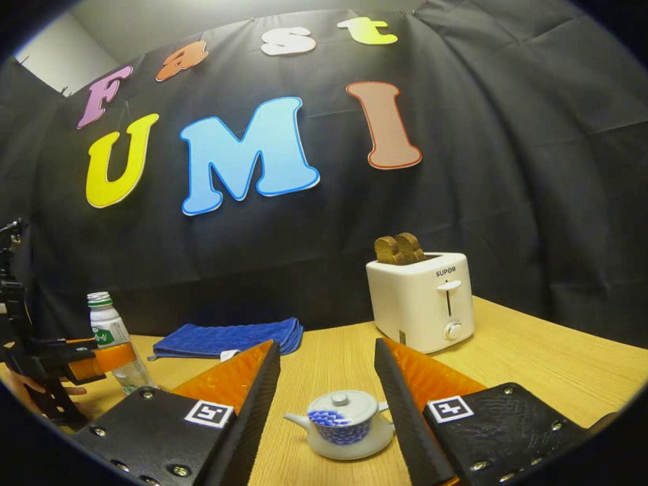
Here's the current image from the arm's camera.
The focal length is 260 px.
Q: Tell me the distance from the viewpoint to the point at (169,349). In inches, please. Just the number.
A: 17.1
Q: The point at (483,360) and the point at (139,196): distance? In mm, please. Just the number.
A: 872
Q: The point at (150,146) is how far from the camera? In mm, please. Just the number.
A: 578
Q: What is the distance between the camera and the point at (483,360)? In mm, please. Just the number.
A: 268
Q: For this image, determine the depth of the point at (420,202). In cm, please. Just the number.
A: 60.9
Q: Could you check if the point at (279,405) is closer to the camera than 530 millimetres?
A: Yes
